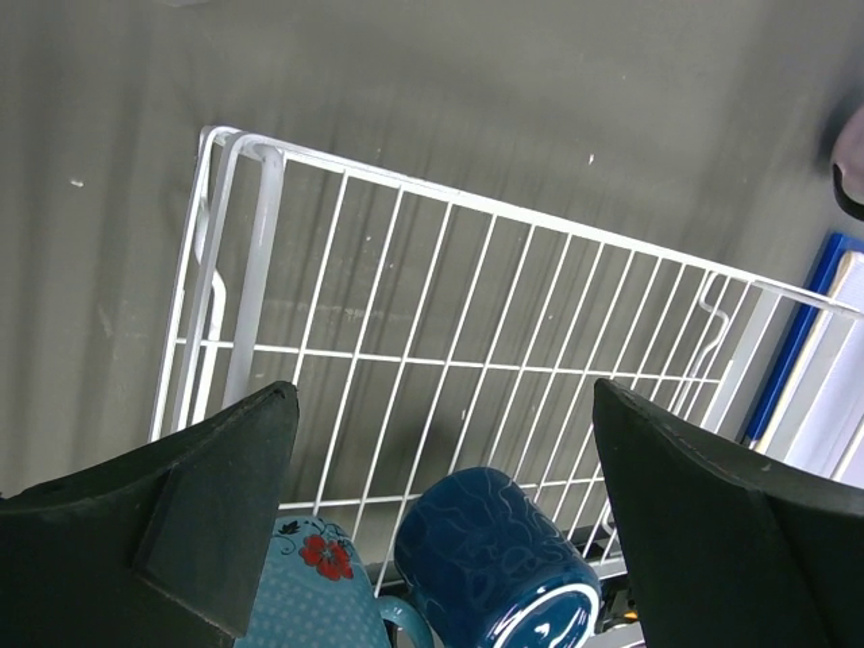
(1) If the picture were rotated 90 degrees to the right, would the navy mug at pixel (496, 579) sit below or above the red flower at pixel (321, 554)?
Solution: below
(2) Working right-to-left across the frame, which of the navy mug at pixel (496, 579) and the red flower at pixel (321, 554) gets handled last, the red flower at pixel (321, 554) or the navy mug at pixel (496, 579)?
Solution: the red flower
